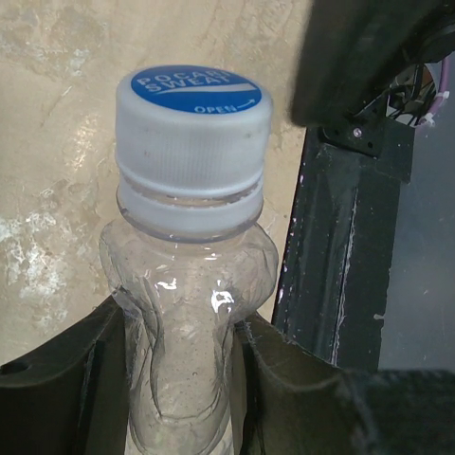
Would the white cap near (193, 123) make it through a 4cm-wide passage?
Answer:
Yes
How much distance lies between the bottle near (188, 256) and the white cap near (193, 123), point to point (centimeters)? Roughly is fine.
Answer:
3
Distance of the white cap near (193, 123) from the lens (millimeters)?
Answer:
59
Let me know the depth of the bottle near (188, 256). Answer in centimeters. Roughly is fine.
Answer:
8
